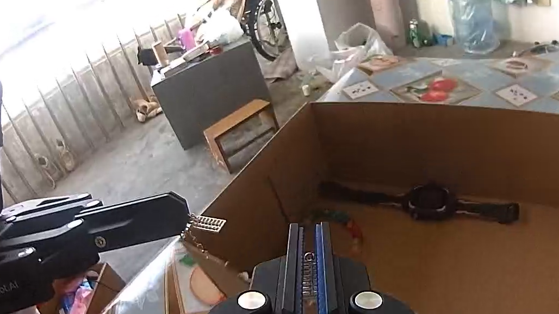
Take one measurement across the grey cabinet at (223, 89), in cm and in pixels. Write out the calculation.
Physical size ≈ 53.6 cm
Edges: (165, 115), (262, 72)
Apparent size = √((262 - 165)² + (115 - 72)²) = 106 px
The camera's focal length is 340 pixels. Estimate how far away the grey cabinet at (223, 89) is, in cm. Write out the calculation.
Depth = focal length · physical size / apparent size = 340 · 53.6 / 106 = 171.9 cm
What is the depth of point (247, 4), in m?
1.99
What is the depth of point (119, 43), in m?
2.15
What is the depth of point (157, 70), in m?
1.56
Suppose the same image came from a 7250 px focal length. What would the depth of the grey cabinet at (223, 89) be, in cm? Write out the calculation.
Depth = focal length · physical size / apparent size = 7250 · 53.6 / 106 = 3666.0 cm
